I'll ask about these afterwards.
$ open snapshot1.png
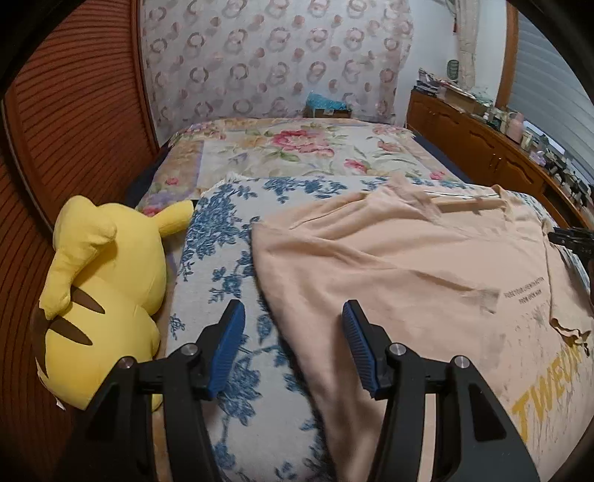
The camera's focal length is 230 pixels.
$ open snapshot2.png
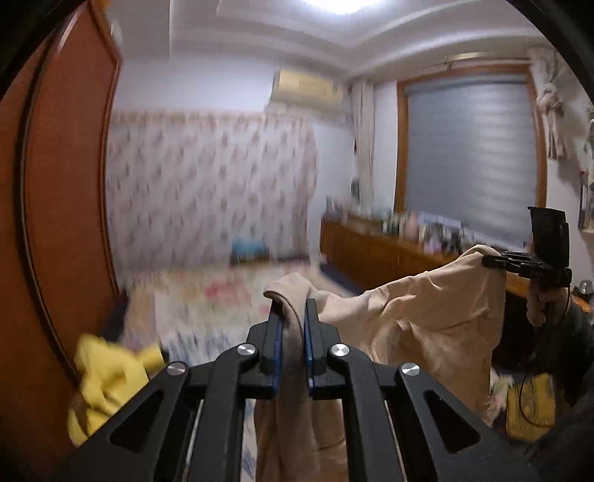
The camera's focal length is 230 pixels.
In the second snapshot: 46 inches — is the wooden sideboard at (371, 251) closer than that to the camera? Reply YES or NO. NO.
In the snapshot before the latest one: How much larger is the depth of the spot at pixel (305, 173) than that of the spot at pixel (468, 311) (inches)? 24.1 inches.
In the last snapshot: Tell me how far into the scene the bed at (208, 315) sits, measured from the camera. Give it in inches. 41.8 inches.
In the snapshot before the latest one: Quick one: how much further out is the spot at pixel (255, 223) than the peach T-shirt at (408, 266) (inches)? 1.0 inches.
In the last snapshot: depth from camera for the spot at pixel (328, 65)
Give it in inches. 74.5 inches.
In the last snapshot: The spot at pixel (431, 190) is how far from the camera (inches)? 71.4 inches.
